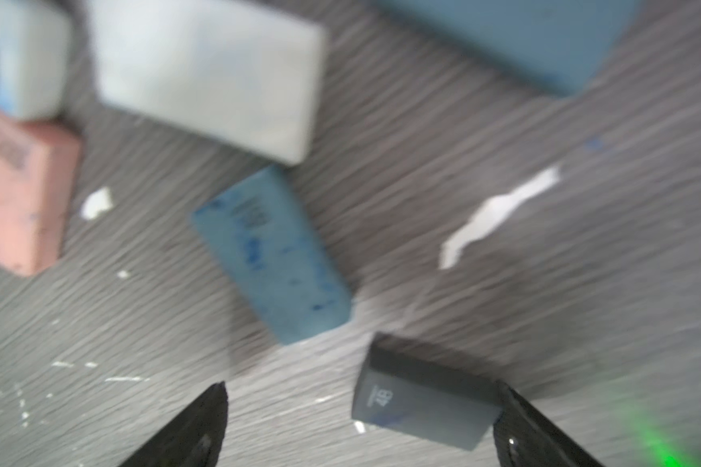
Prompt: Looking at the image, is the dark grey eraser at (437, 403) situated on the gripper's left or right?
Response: right

